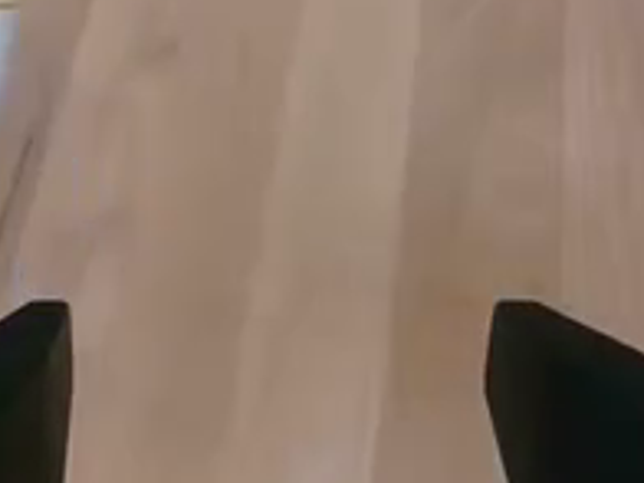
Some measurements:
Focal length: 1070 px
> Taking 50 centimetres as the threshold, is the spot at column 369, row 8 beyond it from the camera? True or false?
False
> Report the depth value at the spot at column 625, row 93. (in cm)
34 centimetres
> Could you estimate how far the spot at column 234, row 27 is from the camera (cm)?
41 centimetres
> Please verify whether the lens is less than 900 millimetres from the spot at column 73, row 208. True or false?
True
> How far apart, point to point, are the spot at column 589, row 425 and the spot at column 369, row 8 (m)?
0.31 metres
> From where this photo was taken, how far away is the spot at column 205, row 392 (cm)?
33 centimetres
